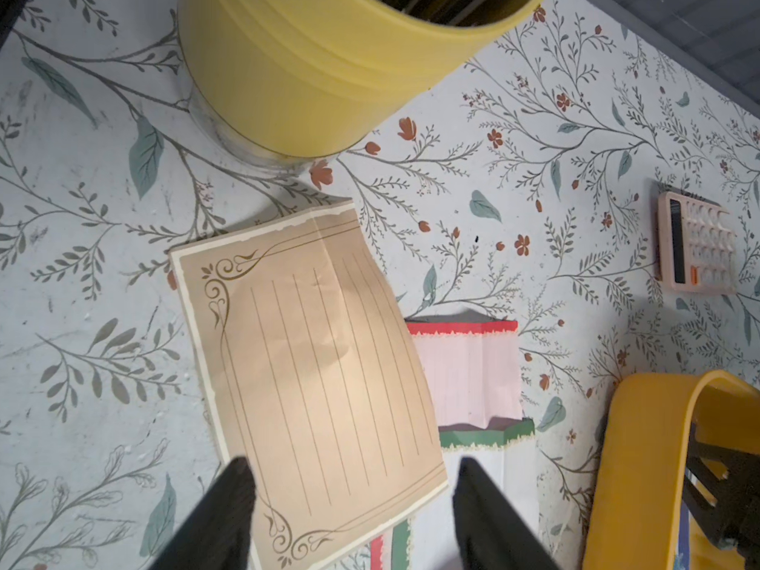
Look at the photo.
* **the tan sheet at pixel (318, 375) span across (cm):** 12.6
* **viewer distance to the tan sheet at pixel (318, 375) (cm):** 23.2
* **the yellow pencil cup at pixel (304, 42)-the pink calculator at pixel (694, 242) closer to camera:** yellow pencil cup
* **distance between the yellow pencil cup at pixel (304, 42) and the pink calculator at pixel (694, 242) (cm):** 44.0
